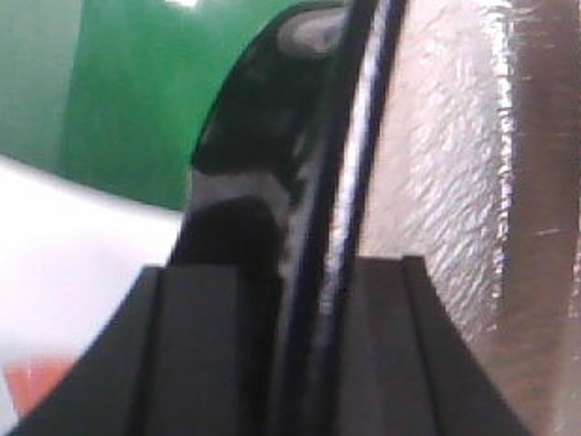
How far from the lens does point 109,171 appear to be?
484 mm

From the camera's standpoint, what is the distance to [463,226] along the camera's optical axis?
21.6cm

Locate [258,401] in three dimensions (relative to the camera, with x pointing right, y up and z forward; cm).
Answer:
(-0.3, -1.7, 9.2)

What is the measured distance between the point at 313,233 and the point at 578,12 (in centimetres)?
14.5

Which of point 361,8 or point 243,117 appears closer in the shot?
point 361,8

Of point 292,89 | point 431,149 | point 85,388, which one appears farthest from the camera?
point 431,149

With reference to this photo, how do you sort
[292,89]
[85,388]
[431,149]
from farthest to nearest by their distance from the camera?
[431,149]
[292,89]
[85,388]

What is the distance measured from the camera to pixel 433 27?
178 mm

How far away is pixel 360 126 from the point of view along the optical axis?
0.331 feet

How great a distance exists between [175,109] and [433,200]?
0.363 metres

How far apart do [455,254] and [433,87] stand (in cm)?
4.6

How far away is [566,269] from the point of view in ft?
0.840

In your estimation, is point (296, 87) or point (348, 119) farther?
point (296, 87)

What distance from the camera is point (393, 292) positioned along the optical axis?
0.347 ft

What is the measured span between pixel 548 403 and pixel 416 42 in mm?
121

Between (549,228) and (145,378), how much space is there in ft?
0.580

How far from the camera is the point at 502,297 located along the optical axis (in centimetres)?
23.9

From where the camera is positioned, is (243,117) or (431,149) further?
(431,149)

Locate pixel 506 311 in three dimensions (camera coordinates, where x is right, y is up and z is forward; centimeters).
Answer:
(5.5, -2.3, 24.1)

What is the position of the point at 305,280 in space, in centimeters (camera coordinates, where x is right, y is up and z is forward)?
(0.2, -0.7, 9.8)

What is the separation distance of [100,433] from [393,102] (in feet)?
0.341

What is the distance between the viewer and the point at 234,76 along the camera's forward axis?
156 mm

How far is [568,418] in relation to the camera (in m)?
0.257
